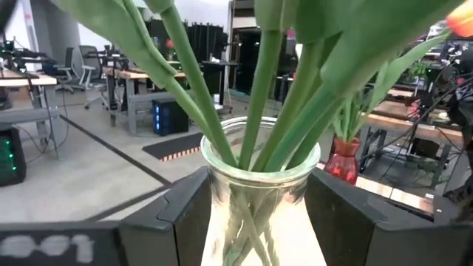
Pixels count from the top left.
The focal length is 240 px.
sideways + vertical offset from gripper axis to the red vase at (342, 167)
Right 0.137 meters, down 0.103 meters.
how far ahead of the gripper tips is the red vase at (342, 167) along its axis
About 0.206 meters.
